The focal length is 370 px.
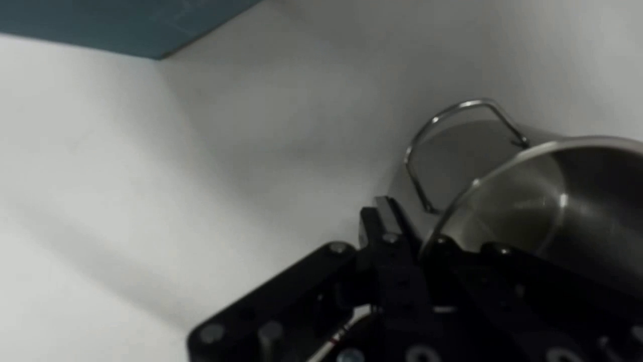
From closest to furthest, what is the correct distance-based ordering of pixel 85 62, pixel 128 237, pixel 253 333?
pixel 253 333, pixel 85 62, pixel 128 237

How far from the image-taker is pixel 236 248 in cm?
19.2

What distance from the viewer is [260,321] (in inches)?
3.47

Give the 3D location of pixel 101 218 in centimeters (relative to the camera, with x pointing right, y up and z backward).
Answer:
(-10.9, -1.8, -18.3)

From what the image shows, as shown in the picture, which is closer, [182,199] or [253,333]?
[253,333]

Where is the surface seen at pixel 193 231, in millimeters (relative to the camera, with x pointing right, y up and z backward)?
(-65, -26, -188)

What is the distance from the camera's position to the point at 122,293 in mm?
196

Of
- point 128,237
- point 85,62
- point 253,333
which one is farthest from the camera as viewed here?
point 128,237

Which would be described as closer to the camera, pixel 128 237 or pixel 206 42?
pixel 206 42

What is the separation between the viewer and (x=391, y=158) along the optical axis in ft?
0.601

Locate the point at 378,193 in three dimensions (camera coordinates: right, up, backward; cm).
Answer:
(2.9, -0.6, -18.8)

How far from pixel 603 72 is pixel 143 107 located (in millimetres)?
219

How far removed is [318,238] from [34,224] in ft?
0.461

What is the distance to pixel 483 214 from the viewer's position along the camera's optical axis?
0.594 feet

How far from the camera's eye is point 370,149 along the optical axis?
0.181 m

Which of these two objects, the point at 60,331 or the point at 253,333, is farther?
the point at 60,331

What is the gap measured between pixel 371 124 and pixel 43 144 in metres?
0.153

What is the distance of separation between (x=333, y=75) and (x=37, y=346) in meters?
0.216

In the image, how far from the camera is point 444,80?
0.174 metres

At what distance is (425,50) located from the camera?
0.556 feet

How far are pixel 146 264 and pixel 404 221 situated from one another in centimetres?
13.4

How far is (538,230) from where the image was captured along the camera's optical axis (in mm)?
186

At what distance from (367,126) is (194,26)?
86 millimetres
